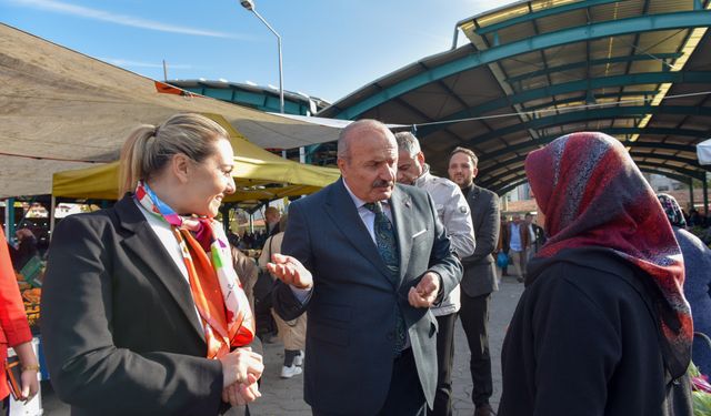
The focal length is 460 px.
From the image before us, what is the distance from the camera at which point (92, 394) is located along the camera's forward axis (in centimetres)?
121

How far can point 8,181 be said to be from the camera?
30.0 feet

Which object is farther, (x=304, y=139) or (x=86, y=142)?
(x=304, y=139)

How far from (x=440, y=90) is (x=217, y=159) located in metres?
14.0

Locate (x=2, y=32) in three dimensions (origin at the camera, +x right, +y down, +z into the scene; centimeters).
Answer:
(-235, -117, 308)

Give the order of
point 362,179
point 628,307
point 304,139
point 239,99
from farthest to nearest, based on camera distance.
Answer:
point 239,99, point 304,139, point 362,179, point 628,307

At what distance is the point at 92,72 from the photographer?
419cm

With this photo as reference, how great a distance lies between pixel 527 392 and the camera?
1.43m

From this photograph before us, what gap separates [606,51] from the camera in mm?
14211

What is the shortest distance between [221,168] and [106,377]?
731 millimetres

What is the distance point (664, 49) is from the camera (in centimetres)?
1377

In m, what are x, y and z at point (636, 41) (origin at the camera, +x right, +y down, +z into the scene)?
(8.16, -4.85, 13.45)

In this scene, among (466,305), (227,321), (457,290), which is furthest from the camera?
(466,305)

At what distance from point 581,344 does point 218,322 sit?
1.09 metres

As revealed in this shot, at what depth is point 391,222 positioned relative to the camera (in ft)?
7.57

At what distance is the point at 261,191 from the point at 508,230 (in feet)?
28.8

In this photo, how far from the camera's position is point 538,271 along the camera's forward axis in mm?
1414

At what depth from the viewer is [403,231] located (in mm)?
2283

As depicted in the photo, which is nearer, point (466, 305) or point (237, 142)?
point (466, 305)

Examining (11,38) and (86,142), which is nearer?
(11,38)

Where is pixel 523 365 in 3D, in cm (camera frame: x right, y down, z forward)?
(53, 49, 145)

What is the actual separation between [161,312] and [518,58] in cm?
1420

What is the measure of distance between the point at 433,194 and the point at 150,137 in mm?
2190
